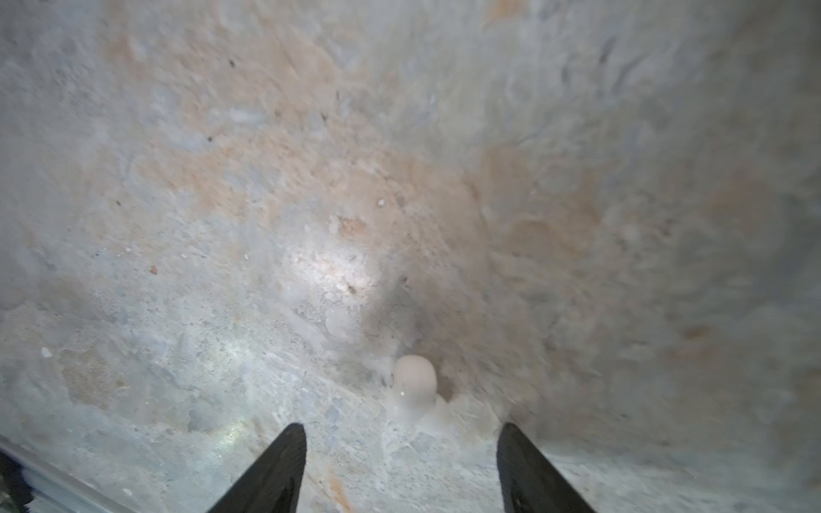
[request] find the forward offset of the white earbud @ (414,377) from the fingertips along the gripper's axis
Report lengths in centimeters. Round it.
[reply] 1 centimeter.
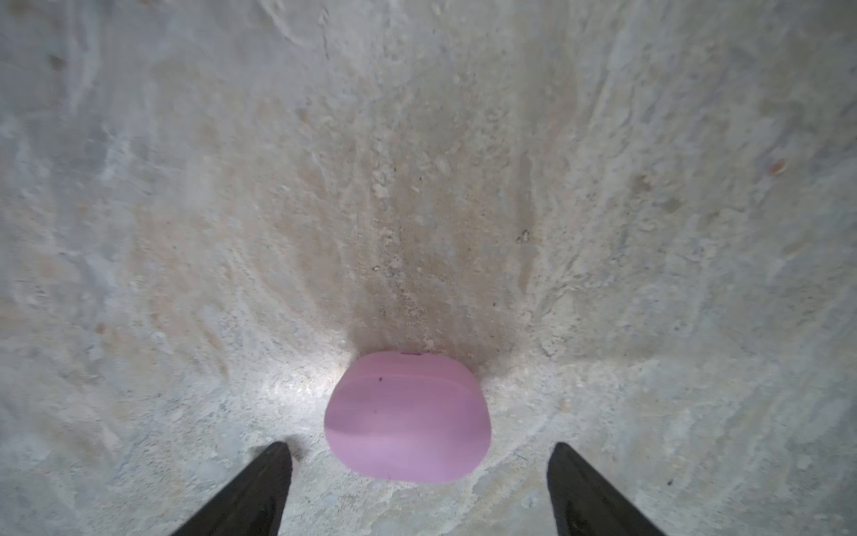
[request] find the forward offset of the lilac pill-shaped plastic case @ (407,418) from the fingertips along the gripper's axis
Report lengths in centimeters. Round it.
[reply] 1 centimeter.
